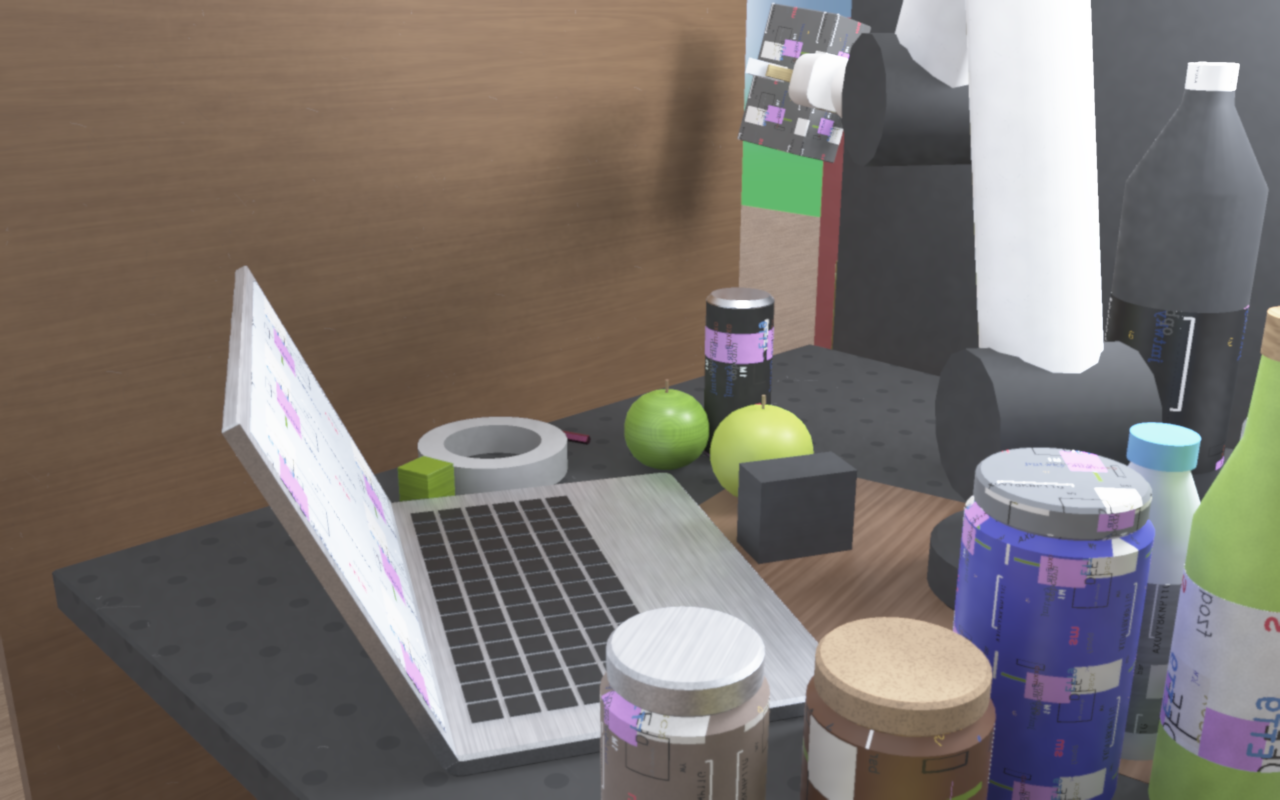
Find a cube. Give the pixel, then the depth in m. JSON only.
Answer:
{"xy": [426, 479], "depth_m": 0.852}

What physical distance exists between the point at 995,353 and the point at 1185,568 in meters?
0.20

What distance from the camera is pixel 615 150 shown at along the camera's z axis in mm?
1177

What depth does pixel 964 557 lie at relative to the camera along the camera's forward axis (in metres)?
0.53

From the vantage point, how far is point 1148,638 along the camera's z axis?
558mm

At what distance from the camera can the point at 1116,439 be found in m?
0.67

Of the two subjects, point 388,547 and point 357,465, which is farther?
point 357,465

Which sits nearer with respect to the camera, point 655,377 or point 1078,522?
point 1078,522

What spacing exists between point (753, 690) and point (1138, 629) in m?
0.18

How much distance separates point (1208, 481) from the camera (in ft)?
2.73

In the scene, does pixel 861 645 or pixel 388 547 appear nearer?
pixel 861 645

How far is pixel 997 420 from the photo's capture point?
2.161 feet

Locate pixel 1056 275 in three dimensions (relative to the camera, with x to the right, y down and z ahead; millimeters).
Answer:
(234, -70, 671)

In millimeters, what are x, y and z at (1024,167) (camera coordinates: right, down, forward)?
(217, -131, 673)

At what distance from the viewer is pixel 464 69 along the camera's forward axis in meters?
1.03

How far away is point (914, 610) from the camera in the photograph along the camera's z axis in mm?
720

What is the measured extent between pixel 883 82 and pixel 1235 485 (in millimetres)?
389

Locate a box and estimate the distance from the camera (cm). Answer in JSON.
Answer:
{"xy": [772, 98], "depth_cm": 111.8}

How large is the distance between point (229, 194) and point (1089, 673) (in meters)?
0.70
